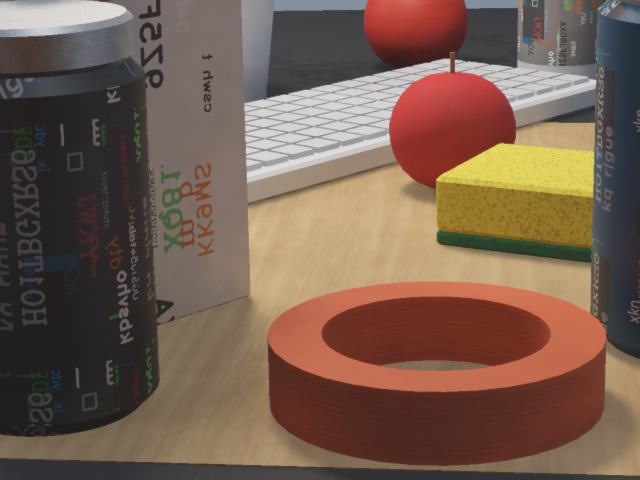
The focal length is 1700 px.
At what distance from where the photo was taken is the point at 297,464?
520 mm

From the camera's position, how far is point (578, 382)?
0.53 m

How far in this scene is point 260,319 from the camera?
2.150 feet

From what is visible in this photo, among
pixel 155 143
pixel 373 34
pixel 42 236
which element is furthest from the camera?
pixel 373 34

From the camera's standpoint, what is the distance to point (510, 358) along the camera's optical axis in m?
0.59

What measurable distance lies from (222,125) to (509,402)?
0.19 metres

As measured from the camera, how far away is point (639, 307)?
59.2cm

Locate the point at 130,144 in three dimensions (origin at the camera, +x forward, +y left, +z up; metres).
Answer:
(0.535, 0.060, 0.030)

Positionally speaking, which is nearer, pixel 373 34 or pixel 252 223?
pixel 252 223

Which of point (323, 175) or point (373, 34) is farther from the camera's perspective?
point (373, 34)

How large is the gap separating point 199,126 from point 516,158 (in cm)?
18.4

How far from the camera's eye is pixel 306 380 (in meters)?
0.53

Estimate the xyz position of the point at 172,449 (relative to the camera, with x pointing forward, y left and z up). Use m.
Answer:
(0.533, 0.046, -0.066)

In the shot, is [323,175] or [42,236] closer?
[42,236]

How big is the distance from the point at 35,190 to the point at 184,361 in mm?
117

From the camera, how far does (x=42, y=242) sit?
522 millimetres

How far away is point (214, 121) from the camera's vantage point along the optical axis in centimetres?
65.2

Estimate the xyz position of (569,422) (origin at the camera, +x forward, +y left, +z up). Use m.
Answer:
(0.530, -0.078, -0.057)

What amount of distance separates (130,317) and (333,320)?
74 millimetres

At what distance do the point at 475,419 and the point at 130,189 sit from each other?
13.0 centimetres

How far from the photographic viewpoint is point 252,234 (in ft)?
2.53

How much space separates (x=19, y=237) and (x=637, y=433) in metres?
0.20

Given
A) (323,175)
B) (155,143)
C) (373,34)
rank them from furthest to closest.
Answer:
1. (373,34)
2. (323,175)
3. (155,143)
